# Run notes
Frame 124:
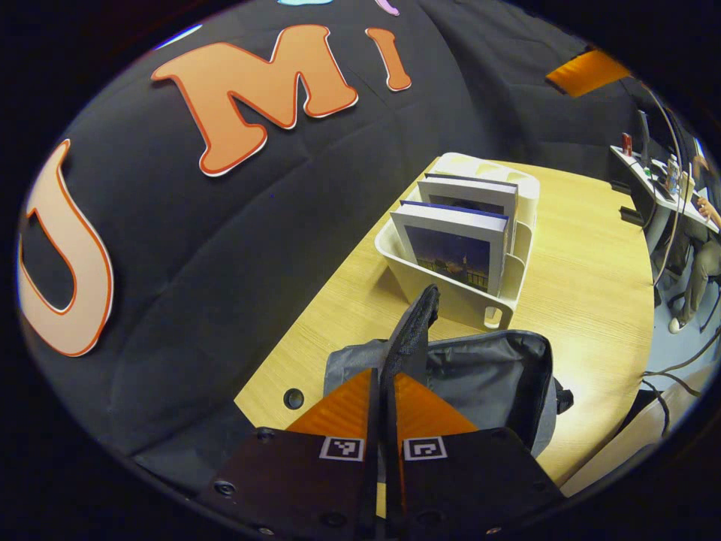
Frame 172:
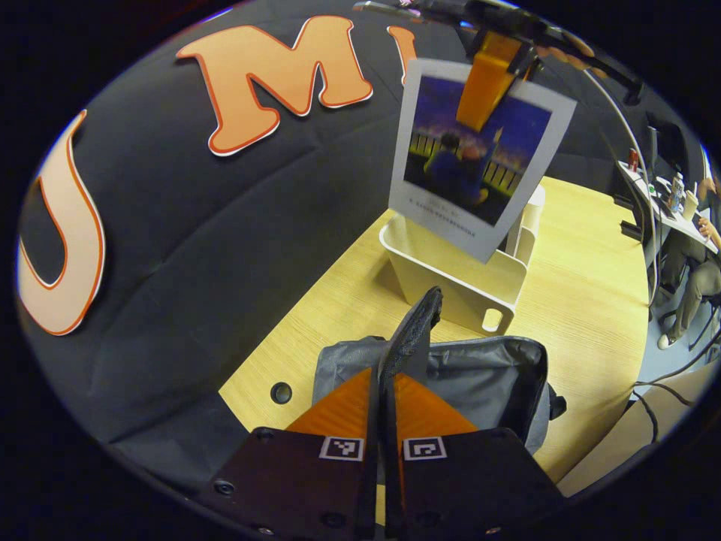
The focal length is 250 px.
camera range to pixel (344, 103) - 37 centimeters.
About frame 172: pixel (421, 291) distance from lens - 42 centimeters.
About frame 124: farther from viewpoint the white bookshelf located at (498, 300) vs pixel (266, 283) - Pixel (266, 283).
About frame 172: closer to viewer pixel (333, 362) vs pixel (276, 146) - Pixel (276, 146).
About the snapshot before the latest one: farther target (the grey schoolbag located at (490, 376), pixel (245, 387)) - Pixel (245, 387).
